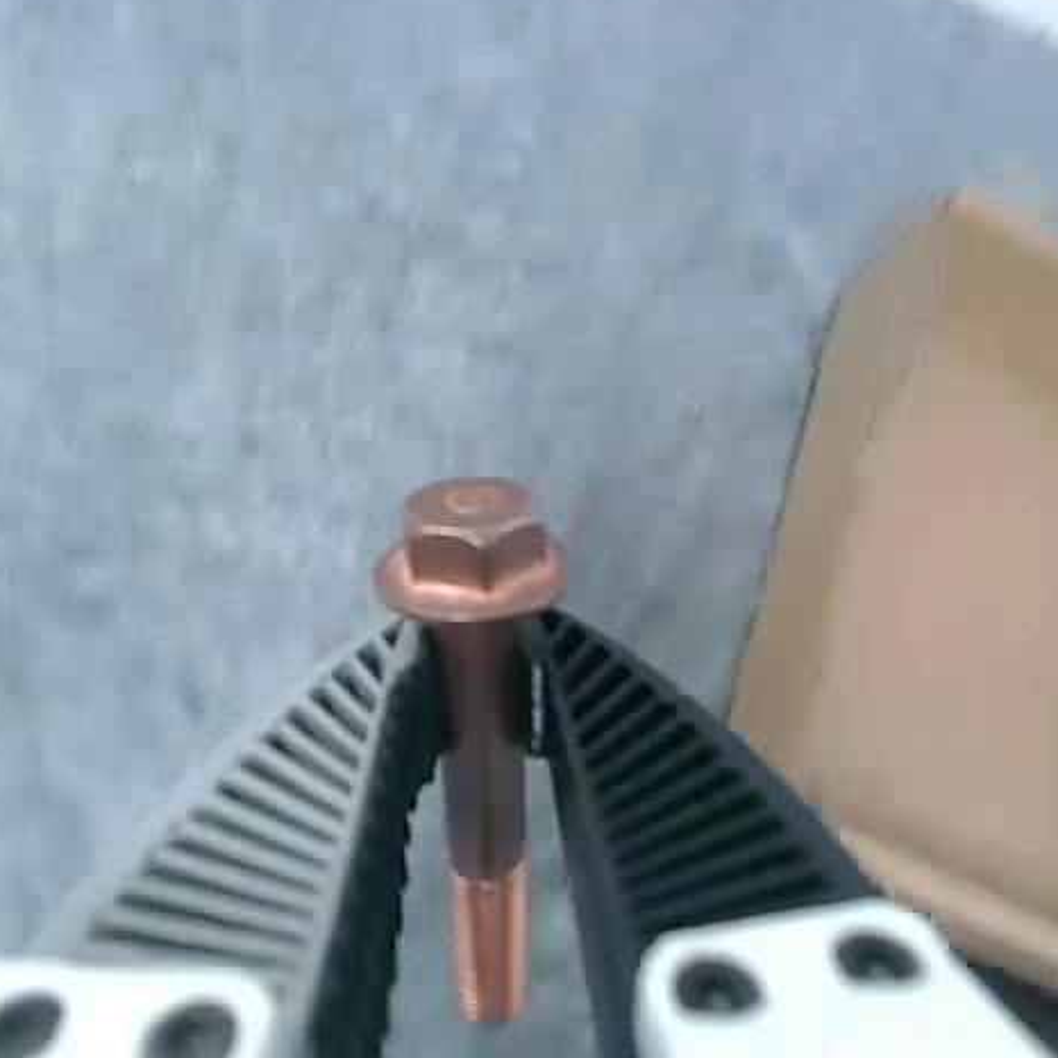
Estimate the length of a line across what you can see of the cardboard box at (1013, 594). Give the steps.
Physical size ≈ 16.9 cm
Edge pixels: (1013, 221), (1013, 970)
Size in pixels = 970 - 221 = 749 px
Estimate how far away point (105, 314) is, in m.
0.206
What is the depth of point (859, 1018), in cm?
6.9
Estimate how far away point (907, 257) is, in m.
0.254
